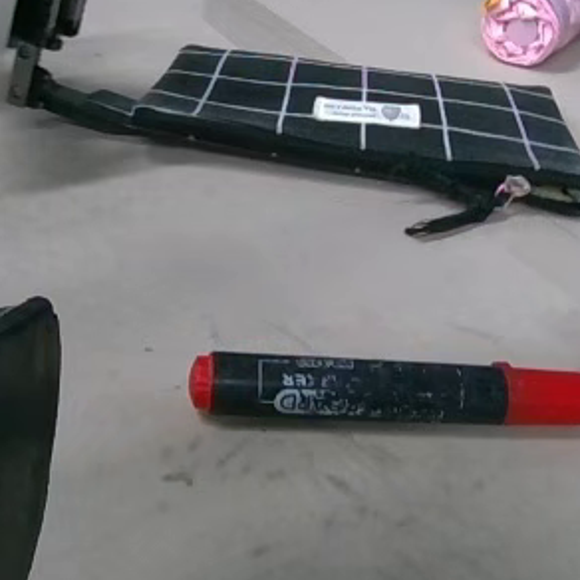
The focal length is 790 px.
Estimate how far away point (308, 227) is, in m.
0.328
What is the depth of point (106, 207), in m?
0.327
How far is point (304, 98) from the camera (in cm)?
39.3
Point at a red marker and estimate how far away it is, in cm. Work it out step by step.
Location: (231, 384)
Edge pixels: (395, 422), (397, 362)
Size in the image = sqrt((397 - 395)^2 + (422 - 362)^2) = 60 px
Real size: about 1.8 cm
Depth = focal length * real size / size in the image = 790 * 1.8 / 60 = 23.7 cm
